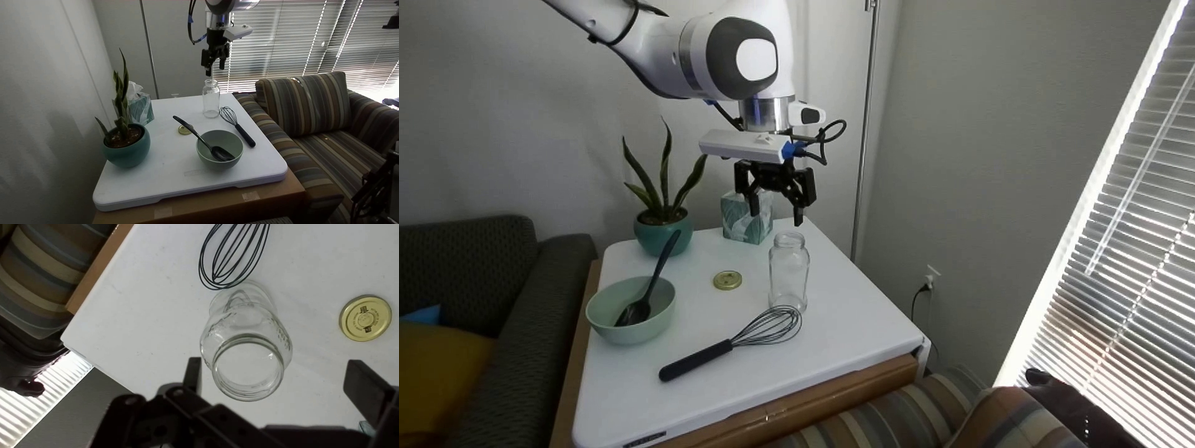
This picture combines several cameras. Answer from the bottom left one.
[INFO] the gold lid at pixel (365,318) depth estimate: 36 cm
[INFO] breadth of the gold lid at pixel (365,318): 7 cm
